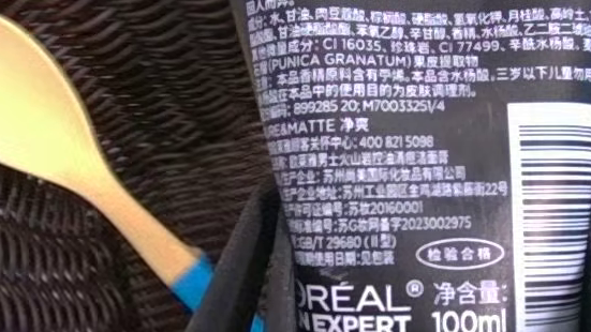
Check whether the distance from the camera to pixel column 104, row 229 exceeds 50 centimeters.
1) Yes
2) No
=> 2) No
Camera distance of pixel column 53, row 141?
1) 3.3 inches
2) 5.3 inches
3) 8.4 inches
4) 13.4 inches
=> 3) 8.4 inches
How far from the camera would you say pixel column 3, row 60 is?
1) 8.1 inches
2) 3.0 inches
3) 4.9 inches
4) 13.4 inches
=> 1) 8.1 inches
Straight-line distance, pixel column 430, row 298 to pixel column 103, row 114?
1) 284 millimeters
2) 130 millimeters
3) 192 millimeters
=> 3) 192 millimeters
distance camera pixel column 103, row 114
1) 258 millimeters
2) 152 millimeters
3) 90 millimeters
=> 1) 258 millimeters
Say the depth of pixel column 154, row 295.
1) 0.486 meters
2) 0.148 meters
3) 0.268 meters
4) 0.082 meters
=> 3) 0.268 meters
